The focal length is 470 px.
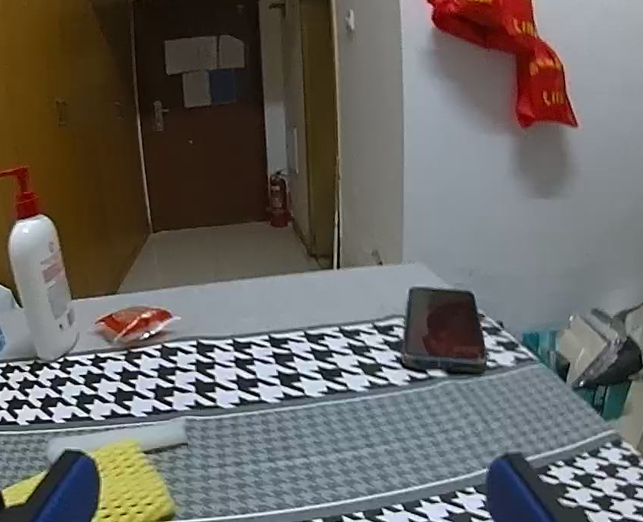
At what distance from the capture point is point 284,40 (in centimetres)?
339.4

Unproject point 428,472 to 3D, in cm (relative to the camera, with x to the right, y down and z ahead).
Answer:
(7.1, 13.4, 27.4)

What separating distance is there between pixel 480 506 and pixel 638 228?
1876mm

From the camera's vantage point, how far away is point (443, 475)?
0.270 meters

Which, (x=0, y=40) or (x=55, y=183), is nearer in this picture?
(x=0, y=40)

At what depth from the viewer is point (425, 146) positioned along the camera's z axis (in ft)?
4.477

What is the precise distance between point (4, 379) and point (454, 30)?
135.8 centimetres

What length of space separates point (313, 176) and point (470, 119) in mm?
1639

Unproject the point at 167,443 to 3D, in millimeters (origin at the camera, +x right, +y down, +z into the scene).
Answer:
(-108, 127, 297)

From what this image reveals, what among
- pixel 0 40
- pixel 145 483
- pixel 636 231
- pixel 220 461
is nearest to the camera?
pixel 145 483

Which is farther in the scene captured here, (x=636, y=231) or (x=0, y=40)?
(x=636, y=231)

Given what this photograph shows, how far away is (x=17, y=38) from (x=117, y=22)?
5.953ft

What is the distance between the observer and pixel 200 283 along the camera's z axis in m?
2.743

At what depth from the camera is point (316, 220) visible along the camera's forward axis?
9.837 feet

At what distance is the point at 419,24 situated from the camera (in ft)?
4.089

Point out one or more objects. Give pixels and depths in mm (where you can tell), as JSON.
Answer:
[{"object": "net", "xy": [131, 488]}, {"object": "dark phone", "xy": [444, 328], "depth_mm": 440}, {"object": "red packet", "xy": [135, 322], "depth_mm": 440}, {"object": "white pump bottle", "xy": [43, 290], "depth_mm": 398}, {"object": "stick", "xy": [154, 437], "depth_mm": 296}]

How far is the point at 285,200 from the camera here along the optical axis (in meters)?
3.835

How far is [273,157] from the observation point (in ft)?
12.796
